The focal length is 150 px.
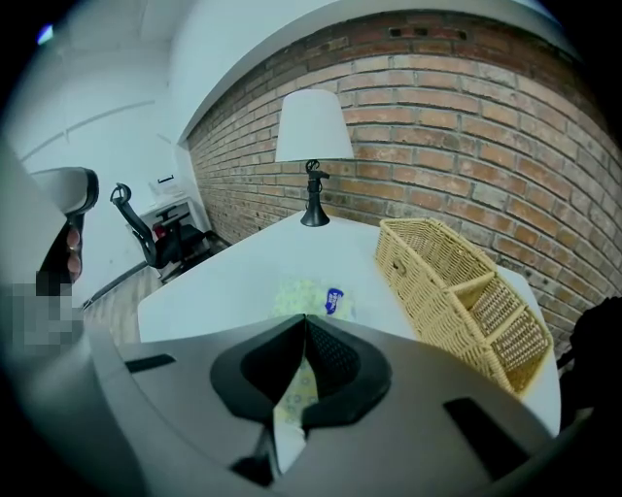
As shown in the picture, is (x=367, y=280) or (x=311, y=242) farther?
(x=311, y=242)

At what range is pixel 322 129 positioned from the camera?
10.64 inches

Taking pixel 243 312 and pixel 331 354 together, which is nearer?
pixel 331 354

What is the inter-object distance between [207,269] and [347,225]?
40.8cm

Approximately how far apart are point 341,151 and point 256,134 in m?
0.635

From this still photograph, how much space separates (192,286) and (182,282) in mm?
40

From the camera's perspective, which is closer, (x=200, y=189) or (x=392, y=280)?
(x=392, y=280)

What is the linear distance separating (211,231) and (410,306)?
254.3 centimetres

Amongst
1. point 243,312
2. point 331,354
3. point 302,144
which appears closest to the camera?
point 331,354

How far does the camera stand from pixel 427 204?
1.215 ft

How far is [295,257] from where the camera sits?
1.085ft

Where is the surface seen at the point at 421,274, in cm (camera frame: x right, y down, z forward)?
(14.3, 3.8, 15.9)

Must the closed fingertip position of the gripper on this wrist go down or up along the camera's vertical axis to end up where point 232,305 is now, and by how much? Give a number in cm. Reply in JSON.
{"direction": "down", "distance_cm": 5.0}

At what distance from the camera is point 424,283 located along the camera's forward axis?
155mm

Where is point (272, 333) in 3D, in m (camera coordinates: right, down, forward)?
(-0.021, 0.051, 0.076)

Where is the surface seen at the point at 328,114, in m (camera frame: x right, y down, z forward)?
(0.042, -0.291, 0.261)

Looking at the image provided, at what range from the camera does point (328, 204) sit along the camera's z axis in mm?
601

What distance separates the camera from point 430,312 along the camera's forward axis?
14.2 centimetres

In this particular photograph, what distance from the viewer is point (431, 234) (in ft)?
0.842

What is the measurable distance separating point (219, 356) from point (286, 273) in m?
0.240

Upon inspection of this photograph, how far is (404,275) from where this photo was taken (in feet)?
0.642

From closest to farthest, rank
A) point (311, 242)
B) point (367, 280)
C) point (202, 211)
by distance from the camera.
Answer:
1. point (367, 280)
2. point (311, 242)
3. point (202, 211)

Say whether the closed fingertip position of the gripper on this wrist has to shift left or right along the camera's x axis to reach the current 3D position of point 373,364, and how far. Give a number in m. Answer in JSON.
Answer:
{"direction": "right", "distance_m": 0.034}

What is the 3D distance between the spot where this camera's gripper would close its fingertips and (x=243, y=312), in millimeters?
156

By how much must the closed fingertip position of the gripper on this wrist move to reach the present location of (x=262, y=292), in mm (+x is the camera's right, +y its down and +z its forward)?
(-75, 32, 142)

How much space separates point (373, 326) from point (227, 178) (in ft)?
4.320

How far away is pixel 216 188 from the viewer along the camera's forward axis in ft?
4.216
